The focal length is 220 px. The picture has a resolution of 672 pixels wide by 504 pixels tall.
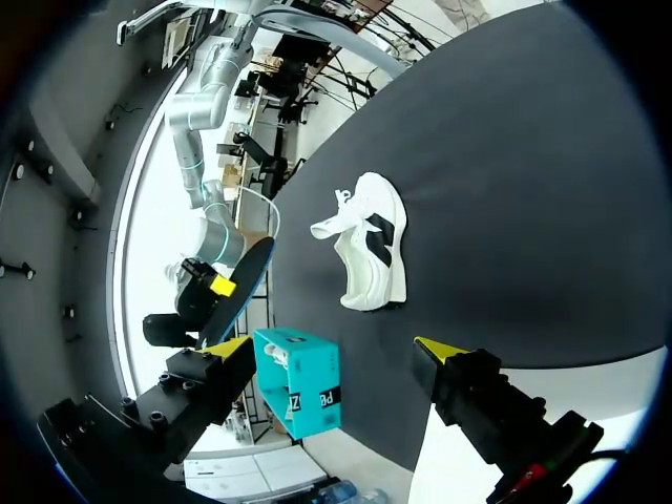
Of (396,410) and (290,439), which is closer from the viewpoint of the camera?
(396,410)

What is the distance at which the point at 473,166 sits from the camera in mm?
296

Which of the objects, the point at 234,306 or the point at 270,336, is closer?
the point at 234,306

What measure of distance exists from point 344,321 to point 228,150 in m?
3.450

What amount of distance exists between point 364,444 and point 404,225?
0.586 metres

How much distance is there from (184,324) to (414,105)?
245.7cm

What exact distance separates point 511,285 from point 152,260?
367.4 cm

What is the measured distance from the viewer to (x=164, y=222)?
2627 mm

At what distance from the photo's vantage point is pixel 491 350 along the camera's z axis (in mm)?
253

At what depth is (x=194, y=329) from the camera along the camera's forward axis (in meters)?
1.885

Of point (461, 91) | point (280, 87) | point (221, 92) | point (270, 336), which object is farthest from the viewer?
point (280, 87)

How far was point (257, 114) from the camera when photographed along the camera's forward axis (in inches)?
138.68

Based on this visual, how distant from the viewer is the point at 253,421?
2.860 metres

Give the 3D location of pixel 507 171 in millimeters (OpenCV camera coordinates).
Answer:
(266, -132, 243)

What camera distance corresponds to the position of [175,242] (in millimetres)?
2702

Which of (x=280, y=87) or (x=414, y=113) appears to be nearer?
(x=414, y=113)

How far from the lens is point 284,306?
0.961 meters

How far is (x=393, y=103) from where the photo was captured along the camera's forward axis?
448 millimetres

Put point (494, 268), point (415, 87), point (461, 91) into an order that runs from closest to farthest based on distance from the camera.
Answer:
point (494, 268)
point (461, 91)
point (415, 87)

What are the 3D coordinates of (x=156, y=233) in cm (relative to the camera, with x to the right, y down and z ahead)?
(-266.2, -36.0, 254.5)

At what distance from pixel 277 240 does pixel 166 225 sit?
278.2cm

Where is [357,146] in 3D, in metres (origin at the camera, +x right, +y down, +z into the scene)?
(0.066, -0.312, 0.567)

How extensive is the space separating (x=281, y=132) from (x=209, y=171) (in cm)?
168.4
